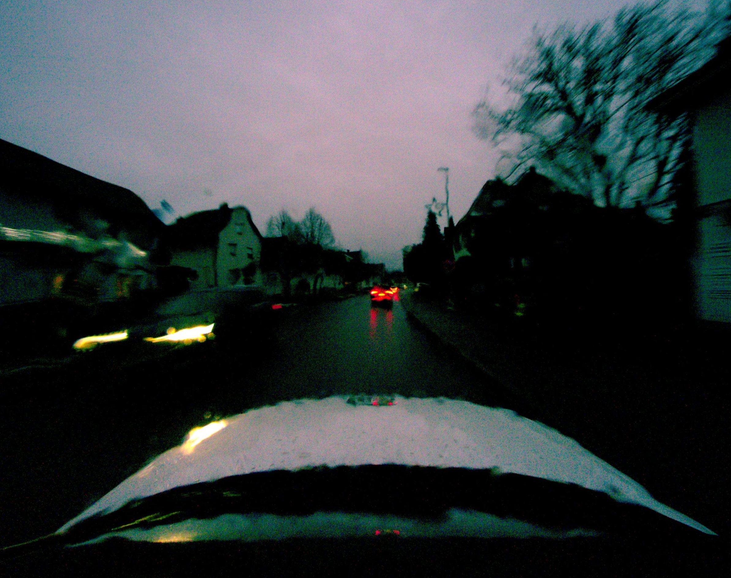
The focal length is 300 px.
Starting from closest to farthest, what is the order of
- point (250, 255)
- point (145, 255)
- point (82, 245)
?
point (82, 245) < point (145, 255) < point (250, 255)

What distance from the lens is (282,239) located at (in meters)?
28.7

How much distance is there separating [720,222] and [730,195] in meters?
0.81

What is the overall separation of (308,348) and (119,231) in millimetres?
17893

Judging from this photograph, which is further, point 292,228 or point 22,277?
point 292,228

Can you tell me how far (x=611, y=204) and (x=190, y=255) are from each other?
3482 centimetres

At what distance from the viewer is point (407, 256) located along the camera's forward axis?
137ft

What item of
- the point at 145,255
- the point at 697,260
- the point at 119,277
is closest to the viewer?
the point at 697,260

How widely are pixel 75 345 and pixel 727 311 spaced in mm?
17244

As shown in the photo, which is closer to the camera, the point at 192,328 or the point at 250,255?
the point at 192,328

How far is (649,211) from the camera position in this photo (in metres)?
15.9

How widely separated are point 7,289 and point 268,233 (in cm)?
1865

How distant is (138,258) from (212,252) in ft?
35.4

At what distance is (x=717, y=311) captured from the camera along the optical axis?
7.55m

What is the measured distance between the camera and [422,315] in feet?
47.1

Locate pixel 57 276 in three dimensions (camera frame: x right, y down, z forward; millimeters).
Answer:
(-14858, -582, 14417)

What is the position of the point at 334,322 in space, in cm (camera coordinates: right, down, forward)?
(-135, 141, 1282)

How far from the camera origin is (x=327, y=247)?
130 ft

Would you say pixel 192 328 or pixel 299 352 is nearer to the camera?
pixel 192 328

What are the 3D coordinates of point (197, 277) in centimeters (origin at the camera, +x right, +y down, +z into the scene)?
(-1739, -122, 3076)

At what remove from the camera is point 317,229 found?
38820 mm

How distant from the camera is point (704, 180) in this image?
25.2 feet

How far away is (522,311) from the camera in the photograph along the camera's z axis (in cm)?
808
